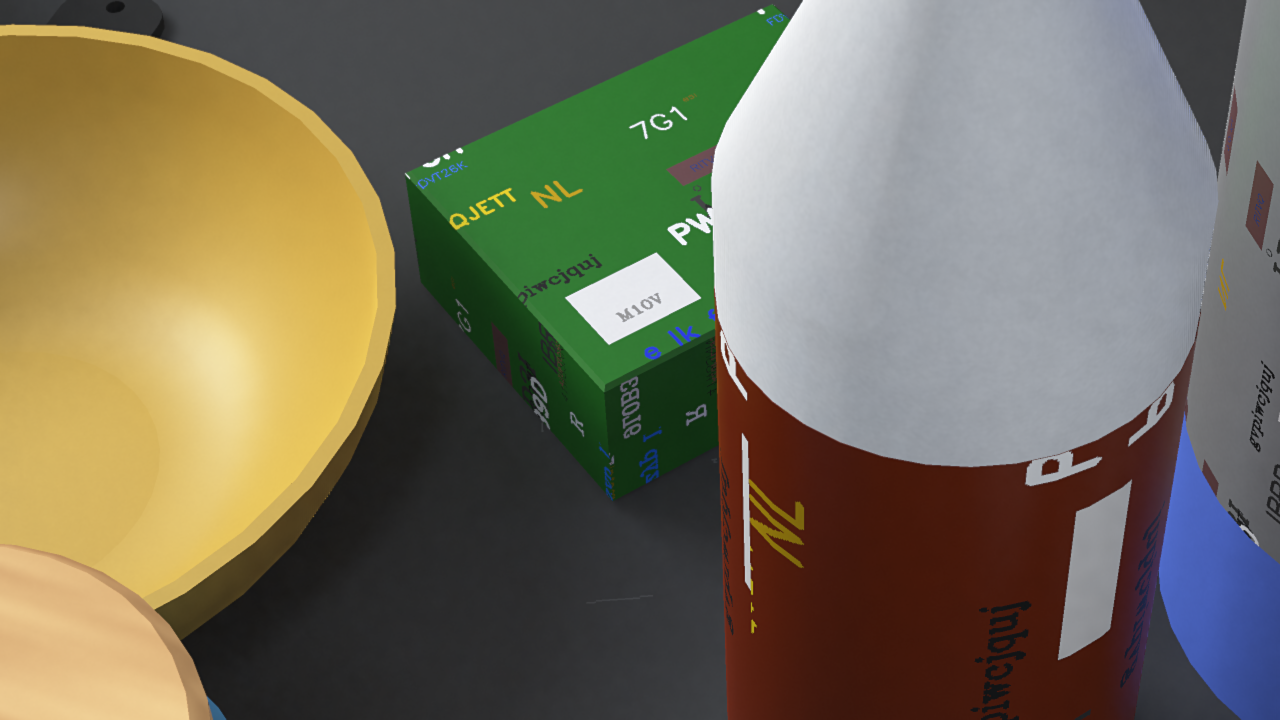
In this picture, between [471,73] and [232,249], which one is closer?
[232,249]

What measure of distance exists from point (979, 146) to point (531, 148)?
0.20 m

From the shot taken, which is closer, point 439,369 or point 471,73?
point 439,369

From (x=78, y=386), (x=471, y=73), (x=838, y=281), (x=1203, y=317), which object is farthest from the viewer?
(x=471, y=73)

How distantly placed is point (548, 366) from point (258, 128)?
2.79 inches

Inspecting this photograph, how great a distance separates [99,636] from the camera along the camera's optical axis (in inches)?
11.02

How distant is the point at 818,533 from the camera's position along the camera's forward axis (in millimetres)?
318

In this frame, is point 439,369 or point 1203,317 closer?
point 1203,317

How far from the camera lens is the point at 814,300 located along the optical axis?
0.954 feet

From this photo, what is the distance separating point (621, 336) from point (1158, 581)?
9.8 cm

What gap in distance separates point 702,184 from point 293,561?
3.84 inches

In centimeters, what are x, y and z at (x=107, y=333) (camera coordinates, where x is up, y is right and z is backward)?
(0.5, -9.8, -47.1)

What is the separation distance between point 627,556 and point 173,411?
0.286 ft

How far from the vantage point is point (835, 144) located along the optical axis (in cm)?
28.4

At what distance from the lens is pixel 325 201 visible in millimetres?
451

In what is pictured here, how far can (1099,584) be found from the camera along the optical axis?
324 mm

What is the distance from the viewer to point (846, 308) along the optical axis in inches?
11.36

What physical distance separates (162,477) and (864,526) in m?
0.17

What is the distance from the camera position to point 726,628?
36.5 cm

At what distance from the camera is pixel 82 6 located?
0.54 meters

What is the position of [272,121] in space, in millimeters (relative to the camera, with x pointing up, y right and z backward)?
(42, -65, -457)

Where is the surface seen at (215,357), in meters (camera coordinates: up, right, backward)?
(0.000, -0.076, -0.463)

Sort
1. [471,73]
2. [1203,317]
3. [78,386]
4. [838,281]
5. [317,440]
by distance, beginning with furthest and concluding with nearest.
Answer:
[471,73] → [78,386] → [317,440] → [1203,317] → [838,281]
